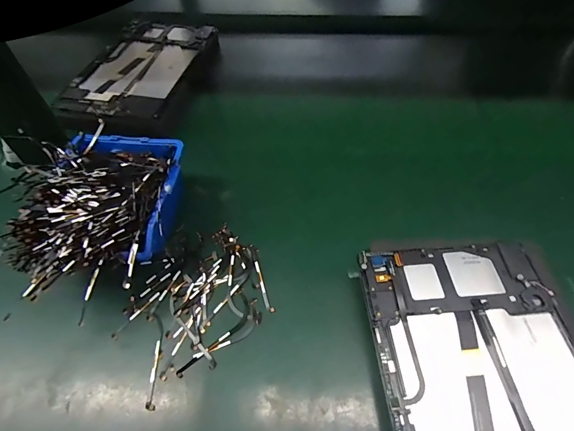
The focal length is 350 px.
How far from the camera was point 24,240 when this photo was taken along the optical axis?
28.1cm

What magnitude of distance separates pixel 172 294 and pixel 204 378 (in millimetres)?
81

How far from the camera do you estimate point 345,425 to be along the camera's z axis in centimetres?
26.5

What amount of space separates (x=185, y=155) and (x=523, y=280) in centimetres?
36.5

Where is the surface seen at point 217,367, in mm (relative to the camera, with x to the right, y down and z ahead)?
(-57, 124, 282)

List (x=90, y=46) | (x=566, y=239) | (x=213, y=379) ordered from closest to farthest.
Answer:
(x=213, y=379) → (x=566, y=239) → (x=90, y=46)

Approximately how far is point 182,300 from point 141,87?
12.76 inches

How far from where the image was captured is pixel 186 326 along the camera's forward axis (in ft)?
0.990

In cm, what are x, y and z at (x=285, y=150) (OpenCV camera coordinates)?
(-0.2, -8.5, 45.1)

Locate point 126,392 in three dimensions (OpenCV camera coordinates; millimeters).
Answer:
(-130, 143, 279)

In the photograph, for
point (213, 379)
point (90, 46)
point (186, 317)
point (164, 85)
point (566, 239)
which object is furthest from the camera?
point (90, 46)

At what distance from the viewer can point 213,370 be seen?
0.281 m

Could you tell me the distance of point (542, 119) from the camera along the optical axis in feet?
1.617

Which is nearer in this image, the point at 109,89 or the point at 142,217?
the point at 142,217

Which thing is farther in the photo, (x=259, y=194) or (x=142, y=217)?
(x=259, y=194)

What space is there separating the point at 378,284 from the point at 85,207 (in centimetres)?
25.8

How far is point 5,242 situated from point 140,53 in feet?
1.212

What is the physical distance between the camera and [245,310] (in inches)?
12.20

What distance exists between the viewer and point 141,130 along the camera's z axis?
42.9cm

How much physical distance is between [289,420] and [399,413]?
8.4 centimetres

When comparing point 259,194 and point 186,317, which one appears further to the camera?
point 259,194

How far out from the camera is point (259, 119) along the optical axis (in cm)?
47.2

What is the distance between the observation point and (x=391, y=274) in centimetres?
29.9
